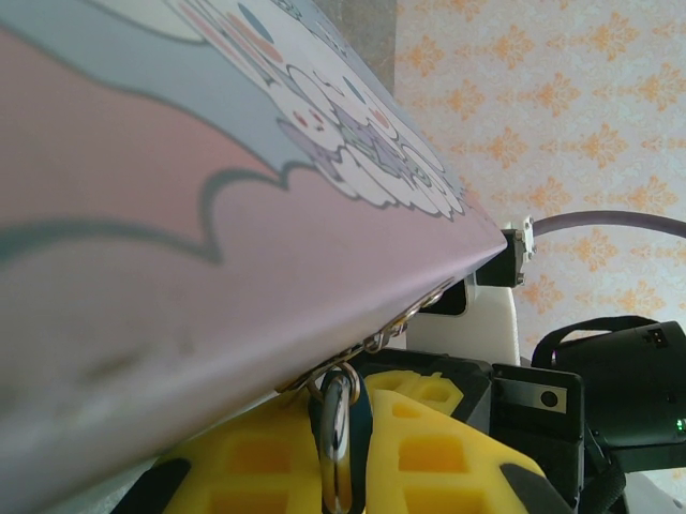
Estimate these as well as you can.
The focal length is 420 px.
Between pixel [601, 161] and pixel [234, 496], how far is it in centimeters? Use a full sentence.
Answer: The real-world distance between pixel [234, 496] and pixel [601, 161] is approximately 66.1 centimeters.
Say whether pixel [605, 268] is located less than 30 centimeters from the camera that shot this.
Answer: No.
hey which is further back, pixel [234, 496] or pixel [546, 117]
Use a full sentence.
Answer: Of pixel [234, 496] and pixel [546, 117], the more remote from the camera is pixel [546, 117].
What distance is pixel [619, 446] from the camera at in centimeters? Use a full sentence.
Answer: Pixel [619, 446] is at a depth of 20.9 centimeters.
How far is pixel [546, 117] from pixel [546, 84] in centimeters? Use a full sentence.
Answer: From pixel [546, 117] to pixel [546, 84] it is 4.6 centimeters.
